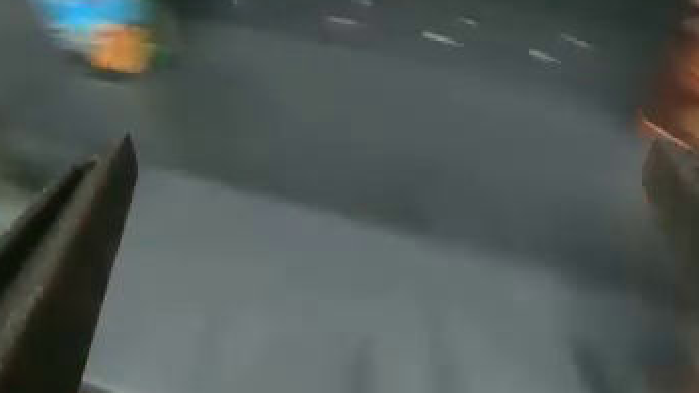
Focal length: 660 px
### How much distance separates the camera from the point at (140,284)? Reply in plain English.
It's roughly 0.364 meters from the lens.

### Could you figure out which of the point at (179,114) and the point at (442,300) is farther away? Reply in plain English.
That would be the point at (179,114).

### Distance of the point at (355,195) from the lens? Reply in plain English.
It's 0.393 meters away.

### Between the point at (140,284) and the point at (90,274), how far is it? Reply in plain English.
I'd say 0.276 meters.

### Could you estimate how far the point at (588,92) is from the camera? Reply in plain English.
Around 0.425 meters.

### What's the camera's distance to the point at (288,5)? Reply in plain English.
Maybe 0.483 meters.

